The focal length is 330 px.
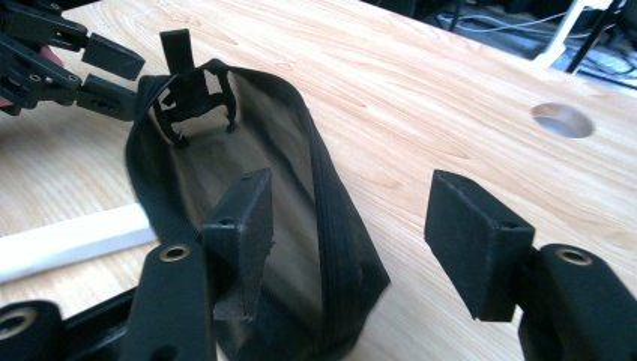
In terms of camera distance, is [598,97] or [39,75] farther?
[598,97]

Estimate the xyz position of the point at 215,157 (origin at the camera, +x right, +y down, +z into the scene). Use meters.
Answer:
(-0.077, -0.017, 0.247)

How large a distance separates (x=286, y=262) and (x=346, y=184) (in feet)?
0.25

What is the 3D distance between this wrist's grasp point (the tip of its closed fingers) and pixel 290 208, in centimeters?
10.8

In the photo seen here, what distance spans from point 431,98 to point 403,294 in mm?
196

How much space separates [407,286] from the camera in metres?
0.19

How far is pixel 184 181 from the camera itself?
0.23 meters

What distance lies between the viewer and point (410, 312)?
0.586 feet

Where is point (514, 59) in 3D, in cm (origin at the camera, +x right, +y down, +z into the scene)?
(21.7, -13.3, 35.8)

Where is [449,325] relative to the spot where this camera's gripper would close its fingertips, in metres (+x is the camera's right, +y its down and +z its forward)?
(0.062, 0.071, 0.061)

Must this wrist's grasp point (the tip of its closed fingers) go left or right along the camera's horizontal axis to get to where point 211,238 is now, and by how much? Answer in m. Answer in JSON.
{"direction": "left", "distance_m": 0.032}

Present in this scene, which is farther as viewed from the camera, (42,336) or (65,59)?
(65,59)

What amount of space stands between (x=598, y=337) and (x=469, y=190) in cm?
4.4

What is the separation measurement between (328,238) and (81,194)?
0.682 feet

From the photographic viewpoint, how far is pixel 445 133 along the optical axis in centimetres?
27.6

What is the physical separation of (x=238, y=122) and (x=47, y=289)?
0.16m

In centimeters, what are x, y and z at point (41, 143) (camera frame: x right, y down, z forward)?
(-22.4, -3.0, 26.3)

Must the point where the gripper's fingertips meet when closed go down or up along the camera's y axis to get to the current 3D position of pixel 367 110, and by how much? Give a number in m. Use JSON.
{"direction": "up", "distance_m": 0.069}

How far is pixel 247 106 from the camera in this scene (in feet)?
0.86

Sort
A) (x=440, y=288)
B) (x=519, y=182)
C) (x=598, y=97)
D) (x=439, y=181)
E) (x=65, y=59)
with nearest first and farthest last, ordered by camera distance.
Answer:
(x=439, y=181) → (x=440, y=288) → (x=519, y=182) → (x=598, y=97) → (x=65, y=59)

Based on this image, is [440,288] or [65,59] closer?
[440,288]

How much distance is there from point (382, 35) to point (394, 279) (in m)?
0.30

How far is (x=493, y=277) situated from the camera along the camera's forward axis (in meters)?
0.07

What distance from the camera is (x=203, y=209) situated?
0.21 metres

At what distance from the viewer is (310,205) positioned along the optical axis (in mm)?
217

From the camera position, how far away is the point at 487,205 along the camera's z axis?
7.9 centimetres

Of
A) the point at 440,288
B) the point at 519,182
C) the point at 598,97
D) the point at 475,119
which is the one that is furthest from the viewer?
the point at 598,97
